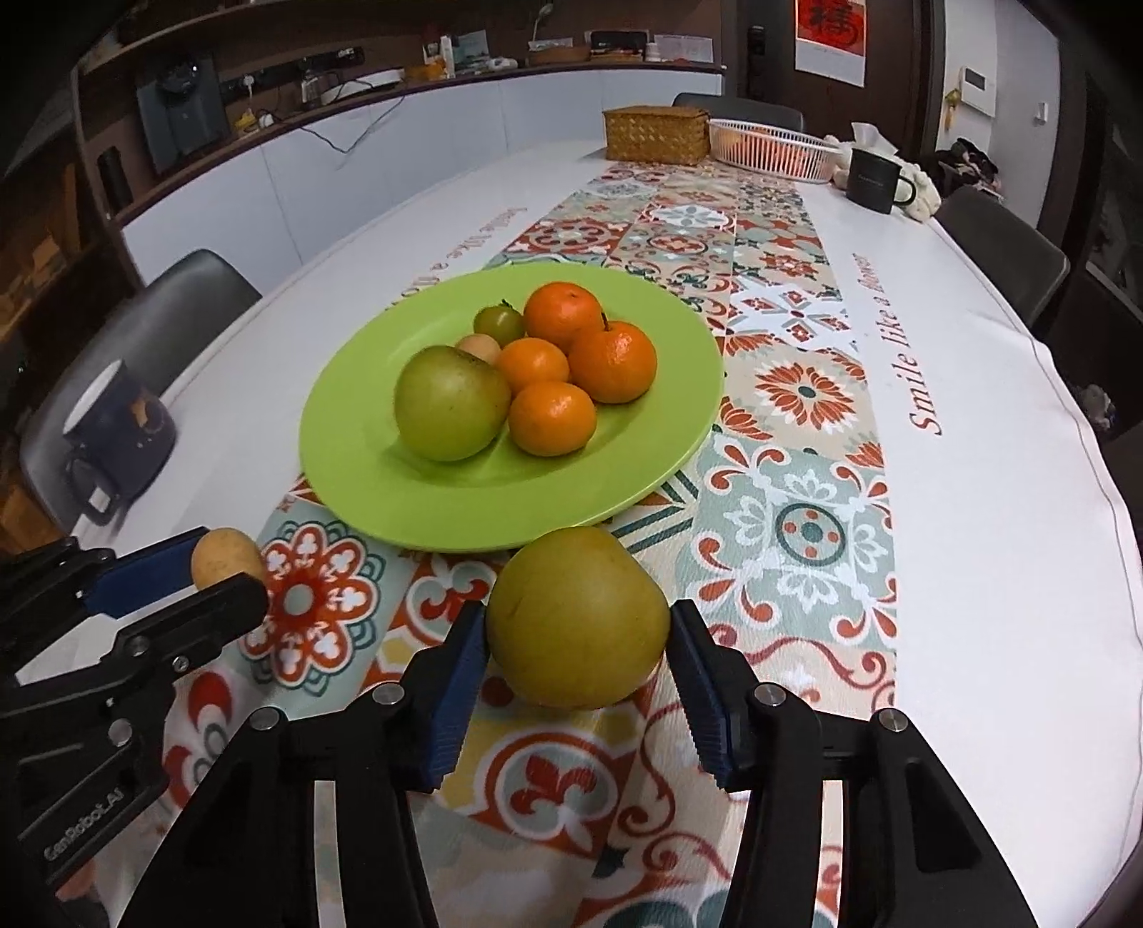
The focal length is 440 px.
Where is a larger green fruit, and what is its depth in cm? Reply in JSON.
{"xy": [577, 619], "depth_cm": 9.5}
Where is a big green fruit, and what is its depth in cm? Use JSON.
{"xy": [450, 397], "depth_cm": 16.2}
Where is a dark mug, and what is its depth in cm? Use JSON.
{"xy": [875, 175], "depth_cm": 42.8}
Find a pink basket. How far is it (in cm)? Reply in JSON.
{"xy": [768, 149], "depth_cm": 51.0}
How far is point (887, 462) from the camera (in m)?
0.182
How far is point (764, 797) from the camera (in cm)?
5.0
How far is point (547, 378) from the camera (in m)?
0.185
